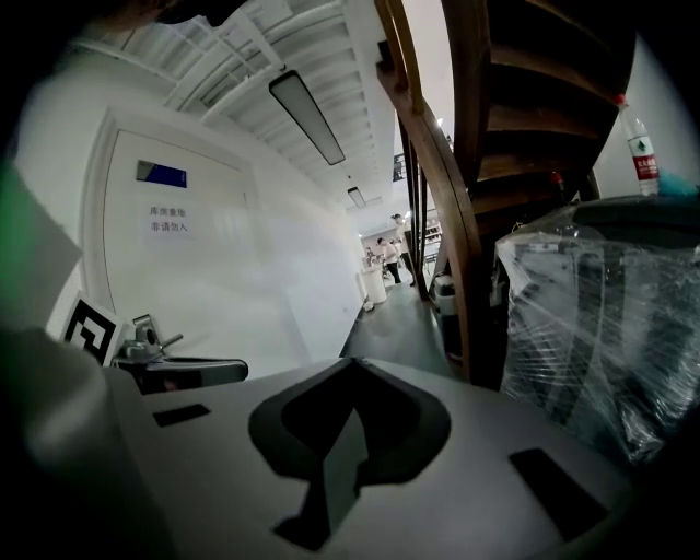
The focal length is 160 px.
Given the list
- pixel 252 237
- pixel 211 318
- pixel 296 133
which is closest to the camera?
pixel 211 318

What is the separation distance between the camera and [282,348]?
41.90 inches

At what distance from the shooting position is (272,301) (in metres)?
1.101

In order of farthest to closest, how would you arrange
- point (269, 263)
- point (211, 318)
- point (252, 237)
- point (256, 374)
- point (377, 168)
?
point (377, 168) > point (269, 263) > point (252, 237) > point (256, 374) > point (211, 318)

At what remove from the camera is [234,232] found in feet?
2.929

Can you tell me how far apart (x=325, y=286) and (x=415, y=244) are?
138.7cm

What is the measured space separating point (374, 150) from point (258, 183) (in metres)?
1.823

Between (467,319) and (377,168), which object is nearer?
(467,319)

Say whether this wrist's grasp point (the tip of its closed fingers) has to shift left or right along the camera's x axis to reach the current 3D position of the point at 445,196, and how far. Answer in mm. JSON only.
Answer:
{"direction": "right", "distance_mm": 473}

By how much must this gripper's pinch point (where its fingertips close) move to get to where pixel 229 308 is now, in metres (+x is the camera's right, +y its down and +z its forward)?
(-0.669, 0.102, 0.654)

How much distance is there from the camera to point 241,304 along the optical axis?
0.844m

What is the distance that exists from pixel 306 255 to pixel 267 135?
1358mm

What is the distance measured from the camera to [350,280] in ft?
10.270

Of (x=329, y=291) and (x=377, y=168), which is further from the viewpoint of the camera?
(x=377, y=168)

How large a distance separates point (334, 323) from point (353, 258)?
7.067ft

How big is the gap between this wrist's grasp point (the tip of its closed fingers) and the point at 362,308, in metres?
3.405

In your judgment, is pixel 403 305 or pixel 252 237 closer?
pixel 252 237

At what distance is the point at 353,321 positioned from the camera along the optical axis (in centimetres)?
269.2

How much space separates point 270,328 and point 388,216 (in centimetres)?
524.9

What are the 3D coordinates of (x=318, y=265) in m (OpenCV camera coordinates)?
(-0.440, -0.183, 1.994)

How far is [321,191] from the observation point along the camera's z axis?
2800 millimetres

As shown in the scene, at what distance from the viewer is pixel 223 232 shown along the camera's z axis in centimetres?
81.1

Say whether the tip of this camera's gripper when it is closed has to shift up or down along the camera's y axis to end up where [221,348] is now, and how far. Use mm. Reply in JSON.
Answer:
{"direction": "down", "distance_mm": 283}

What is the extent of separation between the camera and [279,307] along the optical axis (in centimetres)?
115.1

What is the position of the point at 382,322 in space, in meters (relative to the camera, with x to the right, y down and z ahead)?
(0.434, 0.663, 2.552)

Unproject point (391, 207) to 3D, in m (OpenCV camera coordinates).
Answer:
(1.157, -2.331, 4.979)

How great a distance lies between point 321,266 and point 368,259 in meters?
3.185
